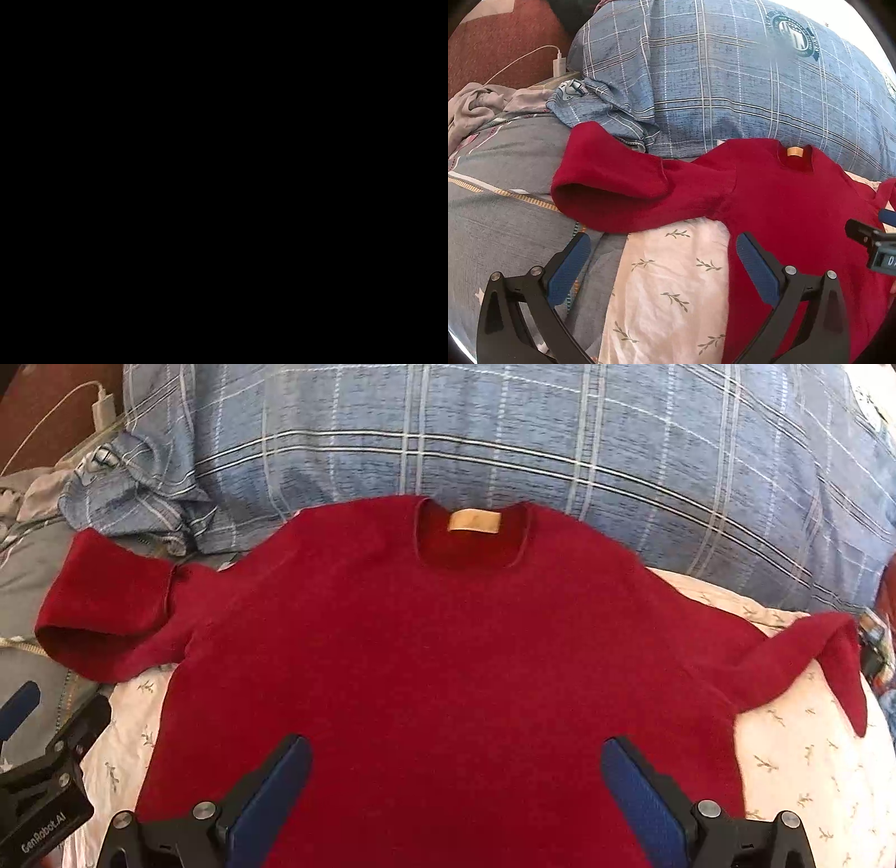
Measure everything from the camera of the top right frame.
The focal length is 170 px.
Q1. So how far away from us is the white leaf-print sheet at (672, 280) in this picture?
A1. 5.6 inches

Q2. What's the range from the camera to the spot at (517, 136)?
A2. 6.6 inches

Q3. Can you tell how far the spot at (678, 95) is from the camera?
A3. 12.0 inches

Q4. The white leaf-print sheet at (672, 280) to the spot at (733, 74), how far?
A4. 14.0 inches

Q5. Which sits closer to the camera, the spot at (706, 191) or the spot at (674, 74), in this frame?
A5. the spot at (706, 191)

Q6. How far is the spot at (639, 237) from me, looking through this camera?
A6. 7.4 inches

